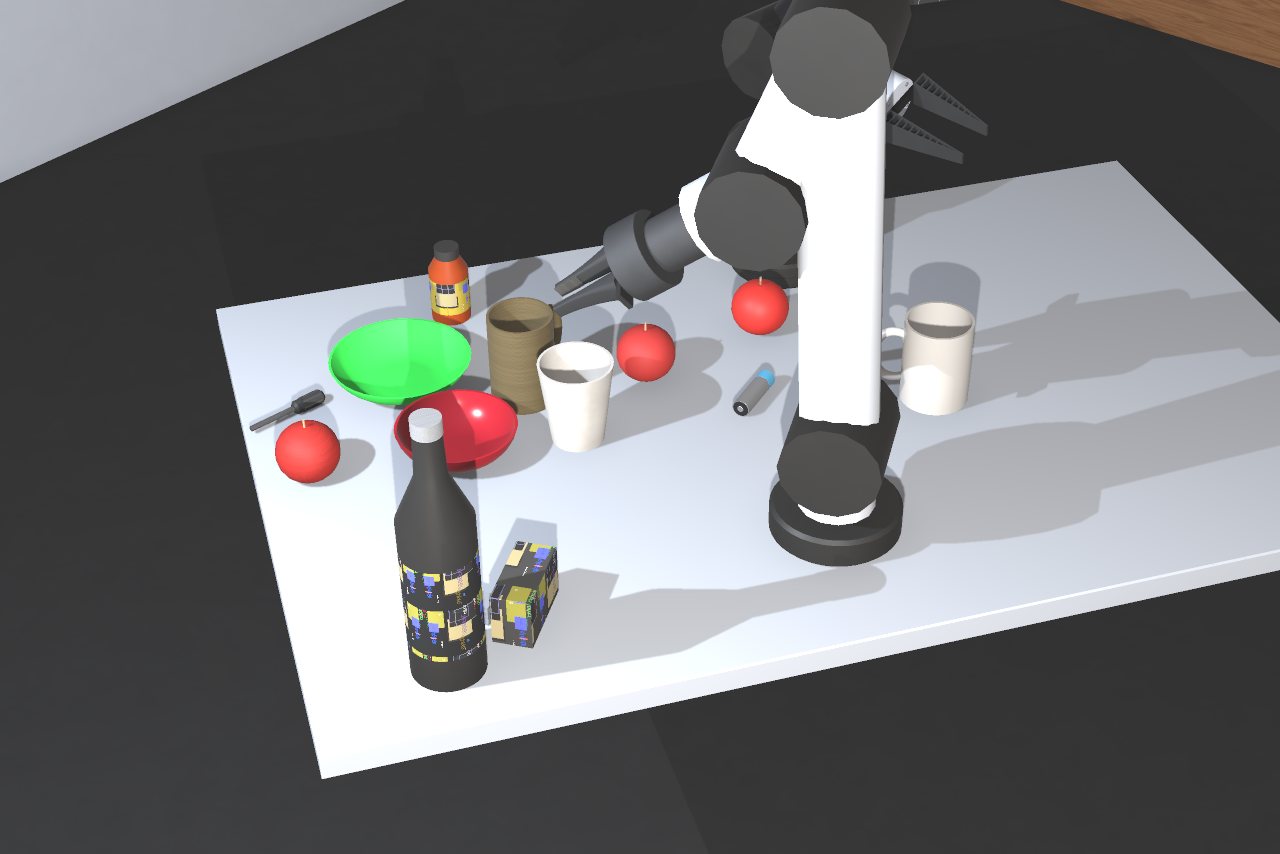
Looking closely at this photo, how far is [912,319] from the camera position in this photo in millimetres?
2297

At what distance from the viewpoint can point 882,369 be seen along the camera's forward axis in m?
2.31

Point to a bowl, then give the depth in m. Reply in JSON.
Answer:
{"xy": [465, 427], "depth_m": 2.283}

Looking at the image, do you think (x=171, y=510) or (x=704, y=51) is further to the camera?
(x=704, y=51)

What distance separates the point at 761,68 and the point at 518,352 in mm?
430

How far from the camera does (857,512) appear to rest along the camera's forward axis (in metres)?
2.05

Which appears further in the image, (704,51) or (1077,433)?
(704,51)

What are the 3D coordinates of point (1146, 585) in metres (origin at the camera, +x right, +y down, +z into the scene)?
(0.521, 0.163, 2.071)

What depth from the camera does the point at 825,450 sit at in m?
2.01

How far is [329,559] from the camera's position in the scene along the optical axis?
6.922ft

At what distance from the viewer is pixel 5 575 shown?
3.33 metres

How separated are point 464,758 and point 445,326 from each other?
845 mm

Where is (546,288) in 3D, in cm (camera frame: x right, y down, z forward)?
(-11.7, -17.4, 252.9)

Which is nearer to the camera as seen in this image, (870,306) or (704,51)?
(870,306)

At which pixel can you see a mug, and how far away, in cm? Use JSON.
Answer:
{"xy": [520, 350], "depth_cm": 225.9}

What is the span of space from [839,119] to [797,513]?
468mm

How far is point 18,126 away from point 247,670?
177.3 cm

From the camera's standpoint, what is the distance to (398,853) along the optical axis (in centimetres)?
283.5

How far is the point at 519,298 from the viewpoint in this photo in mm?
2305
